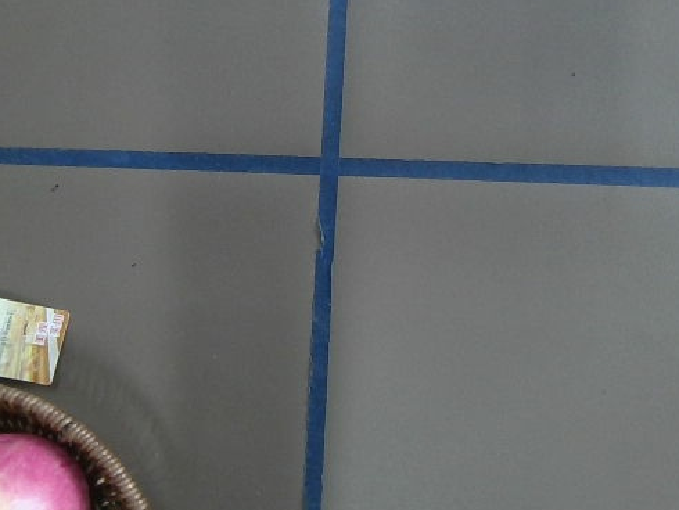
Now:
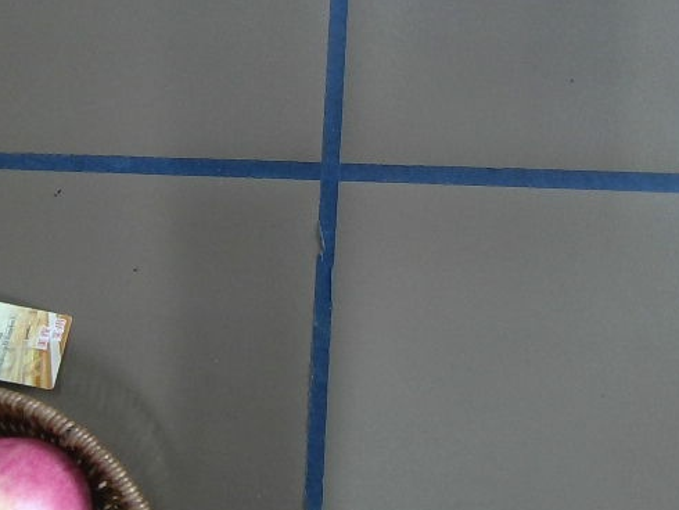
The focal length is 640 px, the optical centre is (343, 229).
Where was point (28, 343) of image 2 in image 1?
[26, 338]
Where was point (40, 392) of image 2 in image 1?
[38, 388]
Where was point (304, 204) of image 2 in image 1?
[303, 199]
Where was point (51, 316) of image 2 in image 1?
[49, 312]
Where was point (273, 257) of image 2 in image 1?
[272, 252]
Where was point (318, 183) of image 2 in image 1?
[317, 178]
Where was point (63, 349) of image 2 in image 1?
[60, 345]
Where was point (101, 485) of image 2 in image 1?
[99, 482]
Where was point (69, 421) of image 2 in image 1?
[67, 417]
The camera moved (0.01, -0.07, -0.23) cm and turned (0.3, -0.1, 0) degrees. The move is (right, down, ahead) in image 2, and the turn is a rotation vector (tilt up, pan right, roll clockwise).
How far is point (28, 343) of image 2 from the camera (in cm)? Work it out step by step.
Match in image 1: (26, 338)
Lens distortion: small
With the camera's turn undone = (26, 338) rotated by (-0.3, 0.1, 0) degrees = (27, 341)
Shift in y = 341 - 343 = -2 px, too small to triangulate
Depth by eye ≈ 36.3 cm
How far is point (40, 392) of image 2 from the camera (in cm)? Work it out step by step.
Match in image 1: (38, 388)
Lens distortion: small
With the camera's turn undone = (38, 388) rotated by (-0.3, 0.1, 0) degrees = (39, 391)
Shift in x = 39 - 40 = -1 px, too small to triangulate
Depth by eye ≈ 36.7 cm
